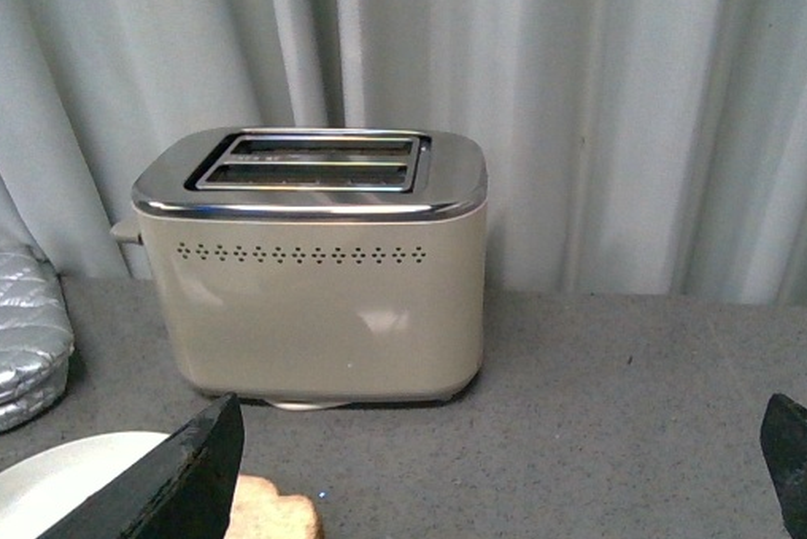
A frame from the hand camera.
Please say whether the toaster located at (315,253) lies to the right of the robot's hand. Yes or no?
no

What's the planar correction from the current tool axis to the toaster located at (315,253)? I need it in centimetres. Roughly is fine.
left by 9 cm, down by 13 cm

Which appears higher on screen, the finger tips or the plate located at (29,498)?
the finger tips

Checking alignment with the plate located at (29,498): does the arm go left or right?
left

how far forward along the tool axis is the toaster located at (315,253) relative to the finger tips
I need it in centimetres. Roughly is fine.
29 cm

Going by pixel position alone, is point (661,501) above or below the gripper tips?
below

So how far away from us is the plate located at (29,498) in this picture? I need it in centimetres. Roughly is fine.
42 cm

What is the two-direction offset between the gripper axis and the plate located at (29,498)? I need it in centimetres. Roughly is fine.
left by 28 cm, down by 27 cm

